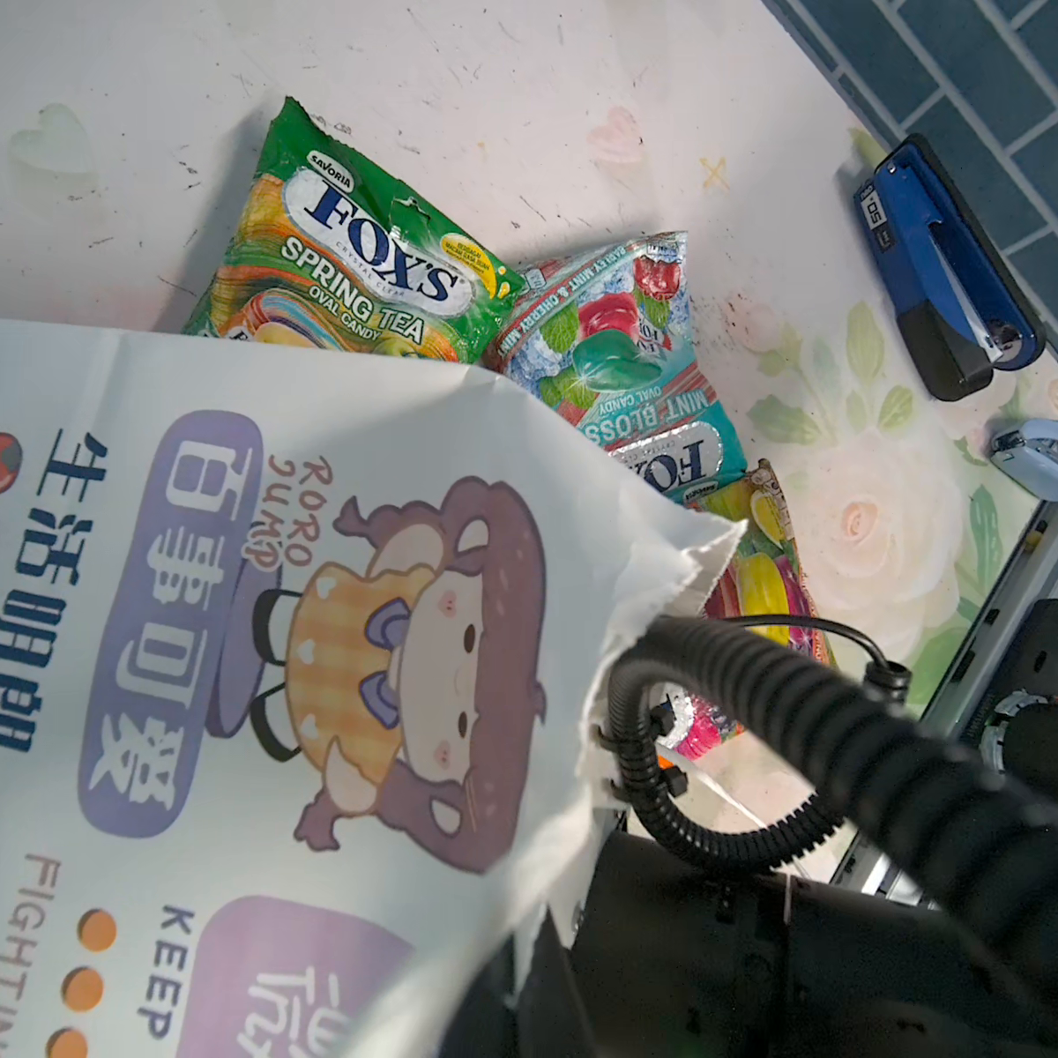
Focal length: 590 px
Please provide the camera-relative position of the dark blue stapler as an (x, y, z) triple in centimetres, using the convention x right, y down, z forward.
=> [29.7, -14.8, 38.5]
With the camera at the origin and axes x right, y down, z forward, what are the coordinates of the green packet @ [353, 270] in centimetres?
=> [-7.4, -13.0, 27.4]
